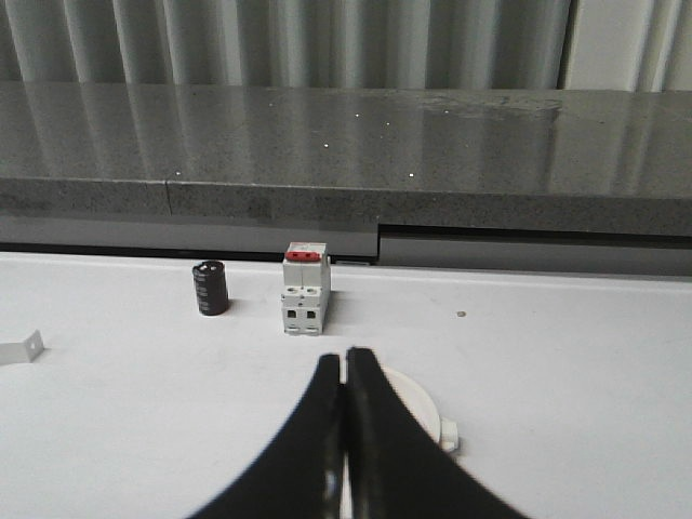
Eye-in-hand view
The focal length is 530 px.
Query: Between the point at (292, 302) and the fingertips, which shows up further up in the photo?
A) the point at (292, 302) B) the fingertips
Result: A) the point at (292, 302)
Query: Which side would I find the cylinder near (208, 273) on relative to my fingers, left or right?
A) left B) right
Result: A) left
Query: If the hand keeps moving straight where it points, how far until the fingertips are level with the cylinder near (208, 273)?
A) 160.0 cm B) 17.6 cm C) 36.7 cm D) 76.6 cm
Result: C) 36.7 cm
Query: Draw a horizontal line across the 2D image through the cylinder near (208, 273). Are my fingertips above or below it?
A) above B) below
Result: B) below
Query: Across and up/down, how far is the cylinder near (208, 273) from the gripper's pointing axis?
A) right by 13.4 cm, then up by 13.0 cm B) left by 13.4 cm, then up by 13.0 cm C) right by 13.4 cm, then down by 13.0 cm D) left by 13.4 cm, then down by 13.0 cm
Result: D) left by 13.4 cm, then down by 13.0 cm
